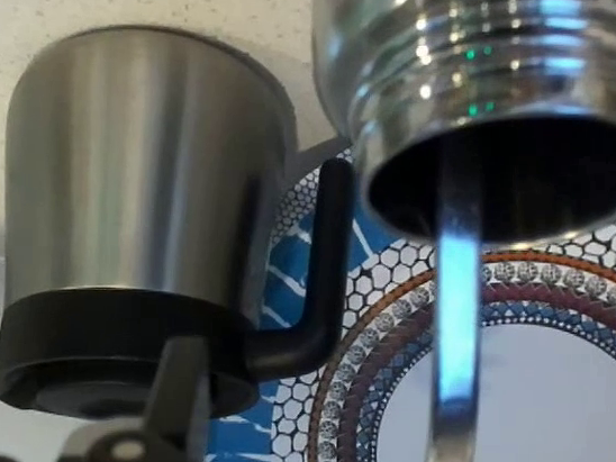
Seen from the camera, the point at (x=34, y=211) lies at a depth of 0.407 meters.
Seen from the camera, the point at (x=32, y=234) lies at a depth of 0.403 meters.
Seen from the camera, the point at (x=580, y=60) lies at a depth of 0.138 meters.
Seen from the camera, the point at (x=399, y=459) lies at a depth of 0.515 meters.
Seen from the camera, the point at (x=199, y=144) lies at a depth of 0.416 meters.
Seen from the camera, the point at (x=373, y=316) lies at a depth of 0.509 meters.
